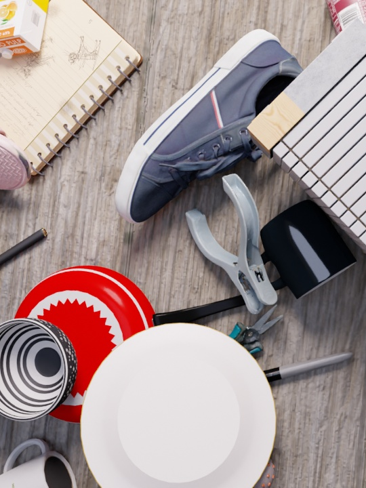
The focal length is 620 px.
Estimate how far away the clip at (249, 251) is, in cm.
78.4
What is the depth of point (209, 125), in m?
0.71
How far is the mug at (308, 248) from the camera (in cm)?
75.8
